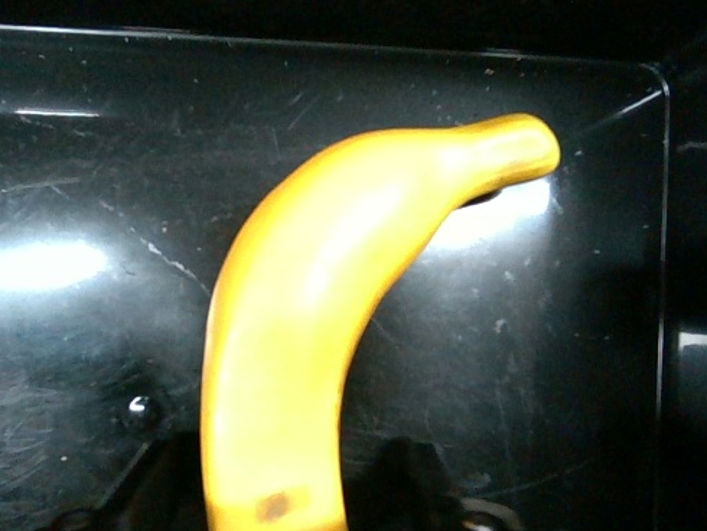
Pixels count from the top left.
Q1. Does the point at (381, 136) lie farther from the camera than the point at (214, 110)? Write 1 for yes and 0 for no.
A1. 0

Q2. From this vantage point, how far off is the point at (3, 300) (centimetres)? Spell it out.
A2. Fifteen centimetres

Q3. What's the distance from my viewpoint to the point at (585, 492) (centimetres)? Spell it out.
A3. Sixteen centimetres

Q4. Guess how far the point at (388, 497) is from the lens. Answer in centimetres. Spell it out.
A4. Sixteen centimetres

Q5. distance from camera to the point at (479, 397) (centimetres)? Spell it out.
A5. Sixteen centimetres

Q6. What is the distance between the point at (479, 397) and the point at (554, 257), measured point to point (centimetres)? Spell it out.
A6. Five centimetres

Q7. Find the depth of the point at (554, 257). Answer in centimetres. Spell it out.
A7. Seventeen centimetres

